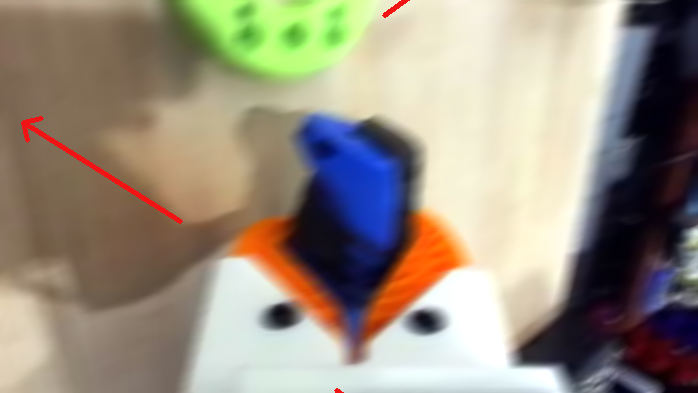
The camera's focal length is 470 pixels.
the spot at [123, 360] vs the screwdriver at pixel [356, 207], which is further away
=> The spot at [123, 360].
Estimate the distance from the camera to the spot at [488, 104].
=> 309 millimetres.
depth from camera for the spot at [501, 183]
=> 352 millimetres.
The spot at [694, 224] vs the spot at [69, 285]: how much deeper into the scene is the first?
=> 934 millimetres.
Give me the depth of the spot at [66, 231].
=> 159 millimetres.
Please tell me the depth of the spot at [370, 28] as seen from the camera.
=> 222 millimetres.
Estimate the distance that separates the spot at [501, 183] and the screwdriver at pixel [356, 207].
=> 225 millimetres.
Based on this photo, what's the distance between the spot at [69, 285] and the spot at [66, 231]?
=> 21 millimetres.
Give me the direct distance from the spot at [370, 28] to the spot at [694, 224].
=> 1190 millimetres.
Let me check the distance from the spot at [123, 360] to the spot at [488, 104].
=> 252 millimetres.
